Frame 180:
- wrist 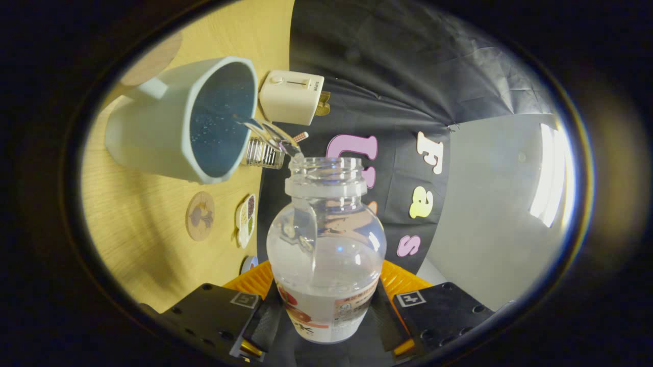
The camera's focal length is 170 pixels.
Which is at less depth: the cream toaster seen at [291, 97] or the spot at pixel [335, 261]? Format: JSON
{"answer": "spot at pixel [335, 261]"}
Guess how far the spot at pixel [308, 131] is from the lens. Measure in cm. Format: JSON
{"answer_cm": 81.0}
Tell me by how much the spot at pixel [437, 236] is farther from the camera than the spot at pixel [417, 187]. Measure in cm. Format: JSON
{"answer_cm": 30.1}
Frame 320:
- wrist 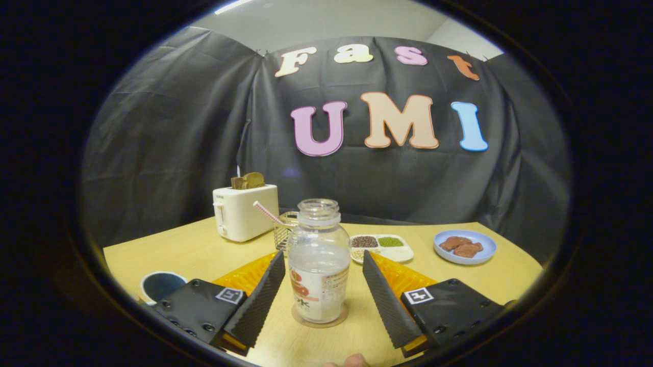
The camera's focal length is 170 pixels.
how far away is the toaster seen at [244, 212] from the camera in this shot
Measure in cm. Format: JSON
{"answer_cm": 39.1}
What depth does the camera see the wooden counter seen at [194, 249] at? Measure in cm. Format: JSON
{"answer_cm": 30.9}
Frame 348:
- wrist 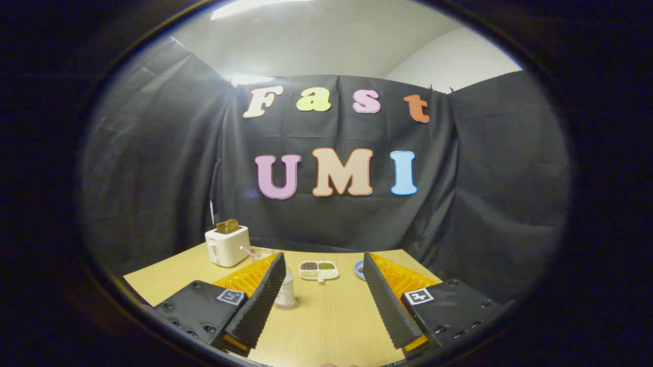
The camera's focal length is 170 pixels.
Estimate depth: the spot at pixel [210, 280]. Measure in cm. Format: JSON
{"answer_cm": 39.3}
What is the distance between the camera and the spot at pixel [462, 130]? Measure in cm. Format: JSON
{"answer_cm": 78.1}
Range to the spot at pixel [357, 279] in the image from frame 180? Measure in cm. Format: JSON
{"answer_cm": 7.2}
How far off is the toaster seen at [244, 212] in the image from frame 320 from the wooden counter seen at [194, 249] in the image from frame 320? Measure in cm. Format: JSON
{"answer_cm": 20.4}
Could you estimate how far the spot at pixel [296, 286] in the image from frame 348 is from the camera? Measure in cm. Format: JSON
{"answer_cm": 45.4}
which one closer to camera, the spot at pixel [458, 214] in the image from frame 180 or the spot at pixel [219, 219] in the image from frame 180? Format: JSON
{"answer": "spot at pixel [219, 219] in the image from frame 180"}
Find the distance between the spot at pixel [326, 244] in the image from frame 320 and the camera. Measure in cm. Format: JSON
{"answer_cm": 12.8}
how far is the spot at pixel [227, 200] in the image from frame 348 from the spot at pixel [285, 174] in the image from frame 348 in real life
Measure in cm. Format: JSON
{"answer_cm": 45.7}
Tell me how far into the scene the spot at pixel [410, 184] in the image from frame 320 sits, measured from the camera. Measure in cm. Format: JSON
{"answer_cm": 64.6}
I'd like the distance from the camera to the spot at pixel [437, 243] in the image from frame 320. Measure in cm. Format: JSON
{"answer_cm": 32.7}
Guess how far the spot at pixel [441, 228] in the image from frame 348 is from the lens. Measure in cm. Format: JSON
{"answer_cm": 85.3}
